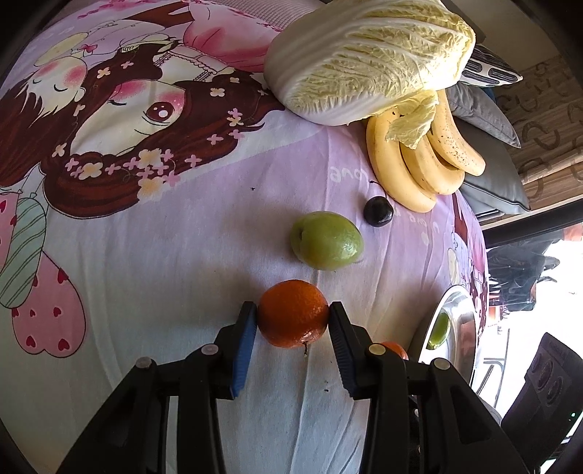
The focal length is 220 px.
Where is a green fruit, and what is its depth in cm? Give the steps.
Pixel: (324, 239)
Opposite edges: (315, 212), (337, 268)
Apparent span = √((337 - 315)² + (268 - 212)²) = 60 px
Physical span ≈ 3.8 cm
Distance = focal length · physical span / apparent span = 220 · 3.8 / 60 = 13.9 cm
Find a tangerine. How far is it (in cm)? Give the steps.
Pixel: (292, 310)
Opposite edges: (257, 313), (328, 313)
Apparent span = 328 - 257 = 71 px
Physical span ≈ 3.8 cm
Distance = focal length · physical span / apparent span = 220 · 3.8 / 71 = 11.8 cm
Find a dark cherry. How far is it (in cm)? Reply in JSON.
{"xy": [377, 213], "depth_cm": 18.7}
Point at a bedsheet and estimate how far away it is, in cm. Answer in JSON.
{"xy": [156, 177], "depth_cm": 11.4}
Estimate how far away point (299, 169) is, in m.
0.166
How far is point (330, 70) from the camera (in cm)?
11.6
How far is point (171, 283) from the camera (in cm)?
11.0
